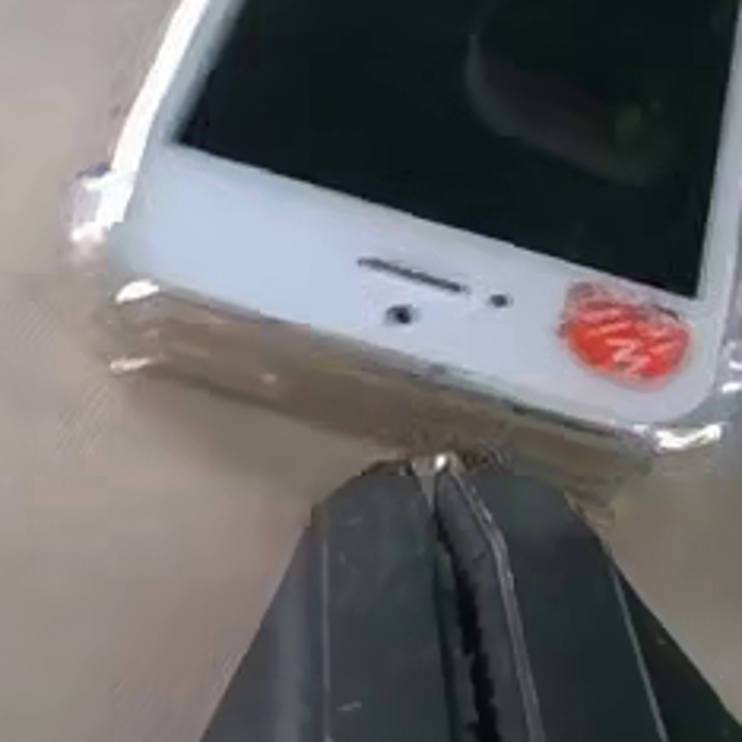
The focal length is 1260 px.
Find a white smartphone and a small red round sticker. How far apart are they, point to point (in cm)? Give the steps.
White smartphone: at (442, 125), depth ≈ 12.2 cm
Small red round sticker: at (623, 337), depth ≈ 11.1 cm
Difference in the image plane ≈ 2.6 cm
Depth difference = 12.2 - 11.1 = 1.1 cm
Distance = √(difference in the image plane² + depth difference²) = √(2.6² + 1.1²) = 2.8 cm
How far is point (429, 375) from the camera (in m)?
0.11
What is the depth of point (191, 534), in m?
0.11
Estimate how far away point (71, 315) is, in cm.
12.2
